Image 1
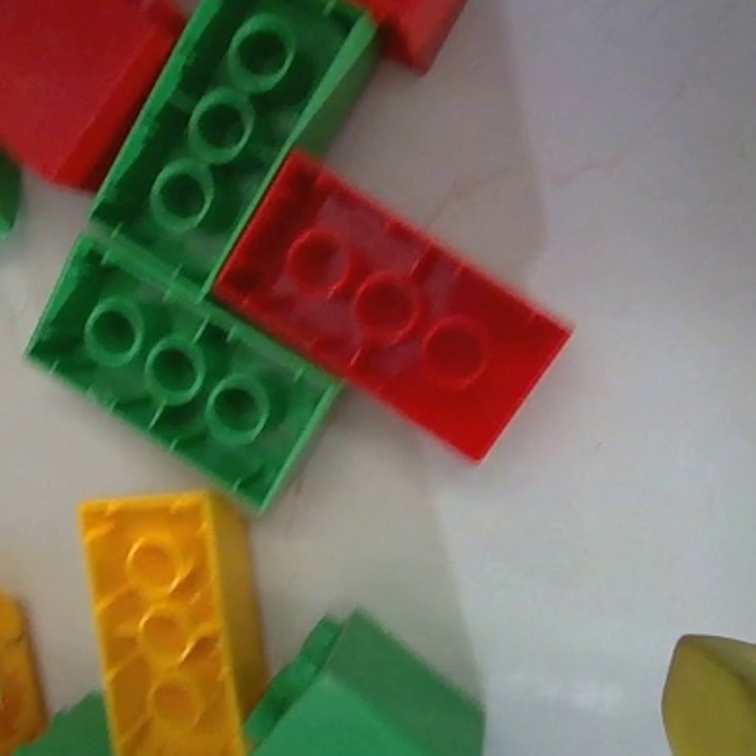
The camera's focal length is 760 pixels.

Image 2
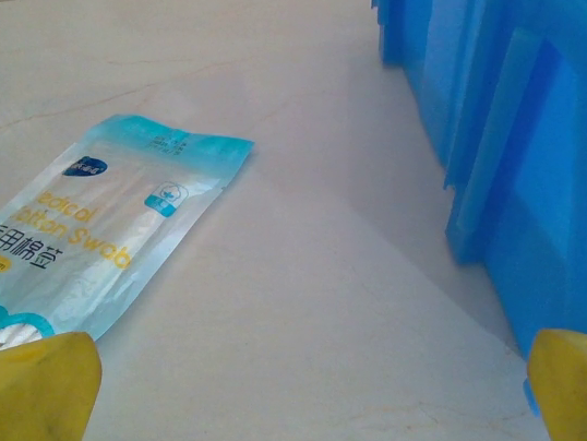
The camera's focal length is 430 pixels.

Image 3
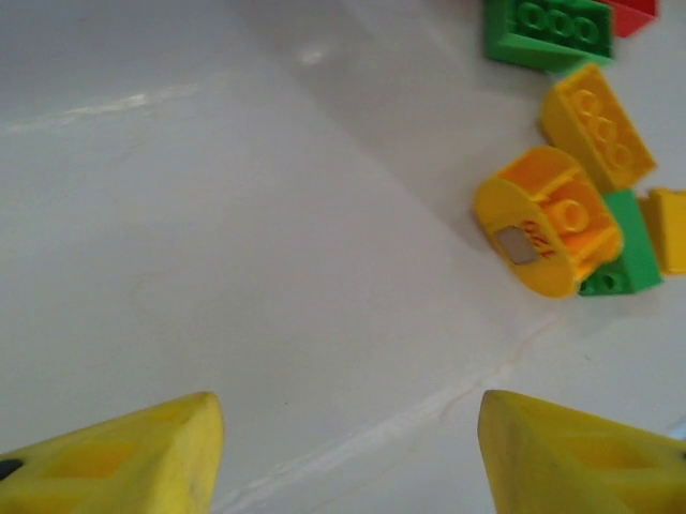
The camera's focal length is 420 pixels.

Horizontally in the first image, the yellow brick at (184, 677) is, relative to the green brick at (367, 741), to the left.
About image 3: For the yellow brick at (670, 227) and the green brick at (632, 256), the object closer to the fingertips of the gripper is the green brick.
